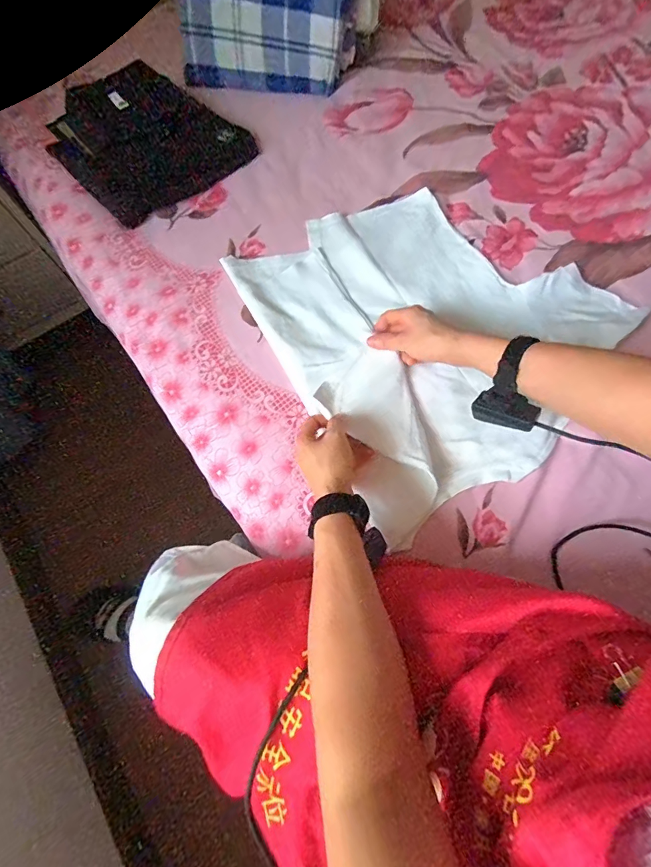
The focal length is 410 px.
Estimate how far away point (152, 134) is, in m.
0.711
